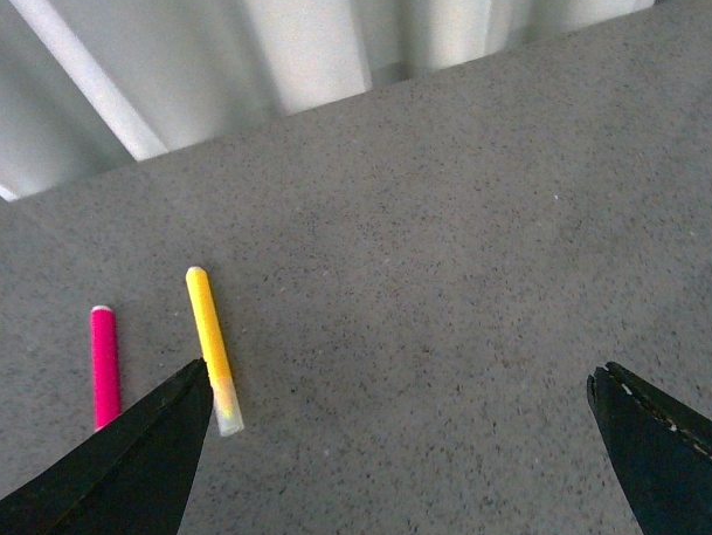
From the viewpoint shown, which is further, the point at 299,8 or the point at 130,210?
the point at 130,210

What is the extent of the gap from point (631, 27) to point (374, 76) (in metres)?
0.261

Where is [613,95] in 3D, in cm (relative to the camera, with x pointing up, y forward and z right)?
(15.6, 42.0, 23.3)

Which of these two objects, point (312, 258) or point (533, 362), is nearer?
point (533, 362)

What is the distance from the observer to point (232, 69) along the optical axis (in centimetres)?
44.4

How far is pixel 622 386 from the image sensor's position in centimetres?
8.8

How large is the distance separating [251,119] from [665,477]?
0.487 meters

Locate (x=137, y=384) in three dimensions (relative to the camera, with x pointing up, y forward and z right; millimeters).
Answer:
(-89, 352, -167)

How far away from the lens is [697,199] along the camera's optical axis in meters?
0.349

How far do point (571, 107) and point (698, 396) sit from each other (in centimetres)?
26.6

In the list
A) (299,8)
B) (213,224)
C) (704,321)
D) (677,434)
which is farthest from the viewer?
(213,224)

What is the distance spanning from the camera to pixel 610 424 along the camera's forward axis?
0.091 m

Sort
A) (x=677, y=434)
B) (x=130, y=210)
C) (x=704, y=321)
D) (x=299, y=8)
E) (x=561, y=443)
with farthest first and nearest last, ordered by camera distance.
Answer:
(x=130, y=210) → (x=299, y=8) → (x=704, y=321) → (x=561, y=443) → (x=677, y=434)

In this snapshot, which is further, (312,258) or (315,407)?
(312,258)

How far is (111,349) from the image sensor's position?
1.192ft

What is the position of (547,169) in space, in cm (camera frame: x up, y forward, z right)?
(8.2, 38.9, 16.0)

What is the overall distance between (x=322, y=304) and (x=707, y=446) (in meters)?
0.300

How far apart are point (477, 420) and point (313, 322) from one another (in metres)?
0.136

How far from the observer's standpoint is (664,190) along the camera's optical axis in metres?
0.358

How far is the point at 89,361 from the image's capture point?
37.3cm

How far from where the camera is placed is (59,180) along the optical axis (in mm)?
462

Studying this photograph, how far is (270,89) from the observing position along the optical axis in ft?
1.523

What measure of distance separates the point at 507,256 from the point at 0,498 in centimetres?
40.5
